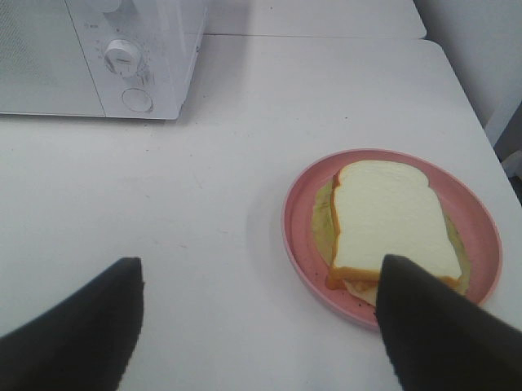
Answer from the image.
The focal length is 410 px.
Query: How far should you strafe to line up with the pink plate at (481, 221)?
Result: Right 22.3 cm.
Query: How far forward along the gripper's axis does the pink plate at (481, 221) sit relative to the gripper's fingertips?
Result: 26.0 cm.
